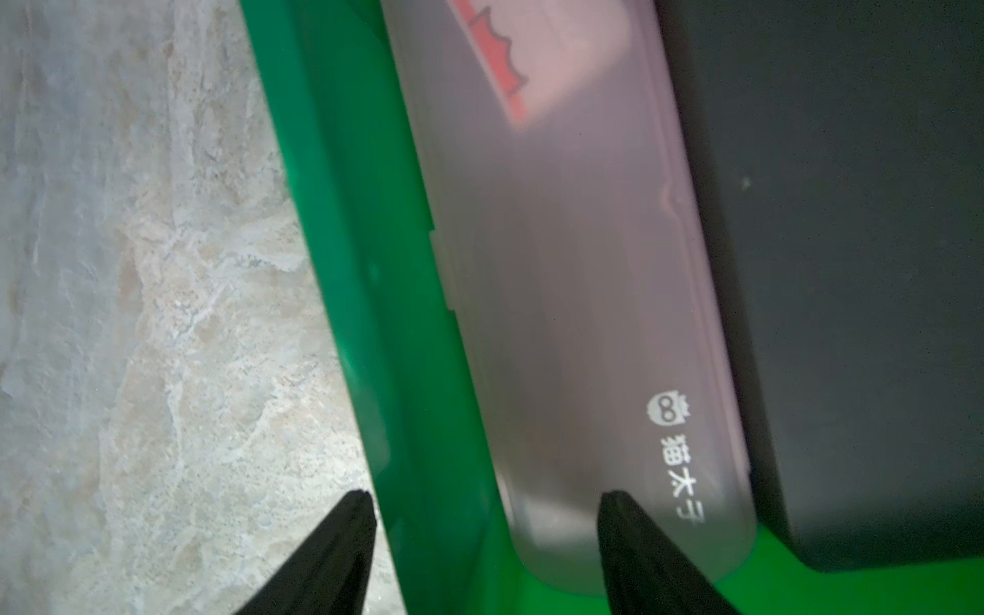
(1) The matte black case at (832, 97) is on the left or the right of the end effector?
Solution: Right.
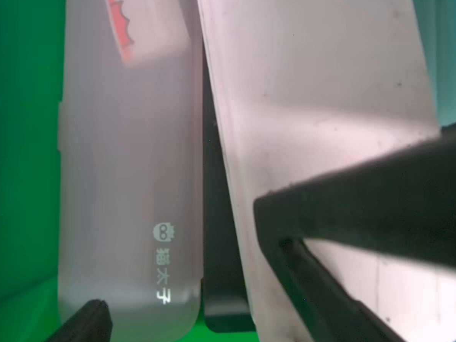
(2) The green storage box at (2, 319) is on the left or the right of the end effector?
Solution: Left.
